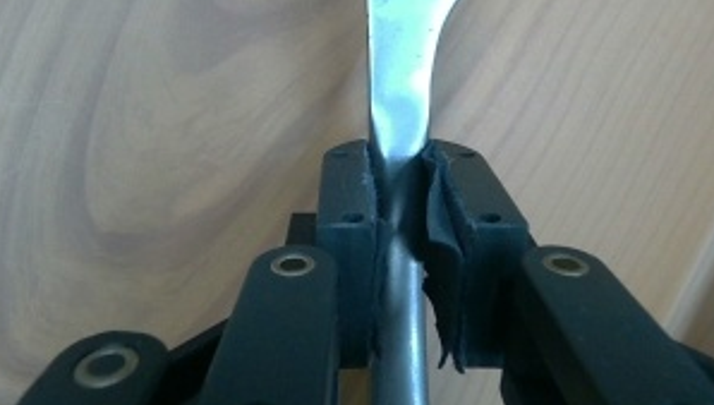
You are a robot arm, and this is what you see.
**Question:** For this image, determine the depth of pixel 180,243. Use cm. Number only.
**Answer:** 11.4

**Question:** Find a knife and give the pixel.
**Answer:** 406,73

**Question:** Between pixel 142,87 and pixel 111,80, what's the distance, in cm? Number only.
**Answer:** 0.6

